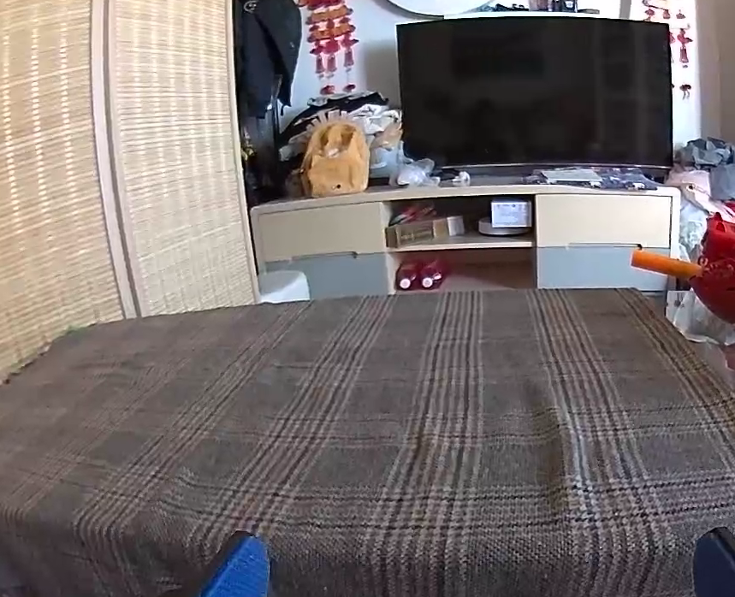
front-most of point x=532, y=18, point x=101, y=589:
Point x=101, y=589
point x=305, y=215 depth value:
1.86 metres
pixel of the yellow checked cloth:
Not in view
